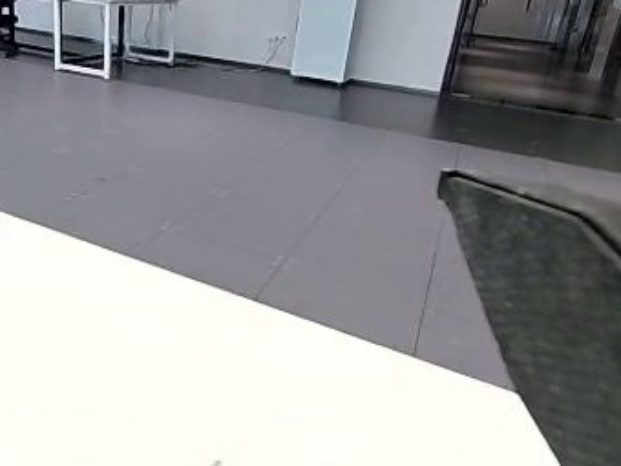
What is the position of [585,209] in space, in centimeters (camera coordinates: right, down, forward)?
(3.3, -0.3, 7.6)

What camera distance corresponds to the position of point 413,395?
1.415 ft

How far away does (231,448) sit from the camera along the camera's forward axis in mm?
356

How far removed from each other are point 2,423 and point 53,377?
49 mm

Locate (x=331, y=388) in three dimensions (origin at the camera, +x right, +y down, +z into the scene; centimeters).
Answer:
(1.3, 11.1, 42.3)

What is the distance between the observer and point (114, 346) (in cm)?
41.9

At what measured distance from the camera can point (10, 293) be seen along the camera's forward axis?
0.456 metres

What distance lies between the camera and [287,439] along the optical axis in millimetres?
372

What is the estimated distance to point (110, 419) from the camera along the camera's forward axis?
0.355 meters

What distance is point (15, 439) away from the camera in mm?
325

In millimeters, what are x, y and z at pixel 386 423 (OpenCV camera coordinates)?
(48, 126, 403)

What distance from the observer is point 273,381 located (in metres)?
0.418

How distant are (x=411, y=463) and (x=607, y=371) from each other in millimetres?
331

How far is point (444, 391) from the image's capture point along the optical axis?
1.451ft
